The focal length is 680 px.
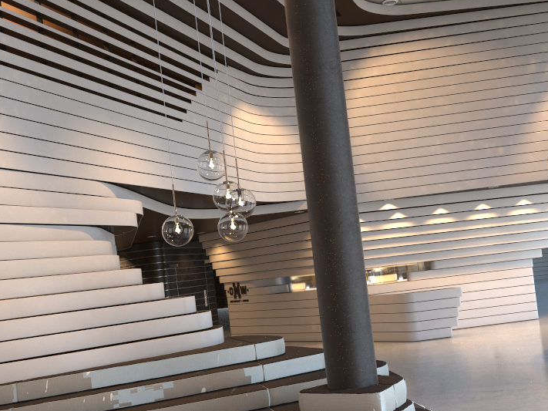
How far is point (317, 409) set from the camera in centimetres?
472

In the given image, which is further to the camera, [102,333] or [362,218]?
[362,218]

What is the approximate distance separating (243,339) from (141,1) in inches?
191

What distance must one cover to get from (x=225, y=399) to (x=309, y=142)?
8.19ft

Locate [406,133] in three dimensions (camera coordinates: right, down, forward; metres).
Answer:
(2.49, -1.34, 12.74)

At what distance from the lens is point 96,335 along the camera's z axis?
21.1ft

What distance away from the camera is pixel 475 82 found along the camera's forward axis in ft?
41.3

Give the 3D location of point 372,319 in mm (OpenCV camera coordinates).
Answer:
(1938, 2241, 13171)

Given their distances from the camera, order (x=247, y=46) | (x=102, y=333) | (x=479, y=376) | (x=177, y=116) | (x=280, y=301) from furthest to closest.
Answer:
(x=280, y=301)
(x=247, y=46)
(x=177, y=116)
(x=479, y=376)
(x=102, y=333)

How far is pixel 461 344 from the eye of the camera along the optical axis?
37.2ft

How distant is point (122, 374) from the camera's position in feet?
20.1

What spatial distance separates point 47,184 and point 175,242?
4108 millimetres

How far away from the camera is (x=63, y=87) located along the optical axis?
7758mm

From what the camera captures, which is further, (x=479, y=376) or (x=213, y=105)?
(x=213, y=105)

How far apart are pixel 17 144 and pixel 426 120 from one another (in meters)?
7.94

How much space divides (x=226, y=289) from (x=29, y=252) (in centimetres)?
1012

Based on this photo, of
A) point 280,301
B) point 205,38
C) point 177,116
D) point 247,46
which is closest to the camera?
point 177,116

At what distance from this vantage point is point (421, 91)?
12746mm

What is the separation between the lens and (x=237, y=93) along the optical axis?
39.8 feet

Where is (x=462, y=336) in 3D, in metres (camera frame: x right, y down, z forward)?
(3.49, 2.43, 12.34)

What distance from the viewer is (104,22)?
8756mm

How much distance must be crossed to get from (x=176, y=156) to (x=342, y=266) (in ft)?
17.9

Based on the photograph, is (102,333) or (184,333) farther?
(184,333)
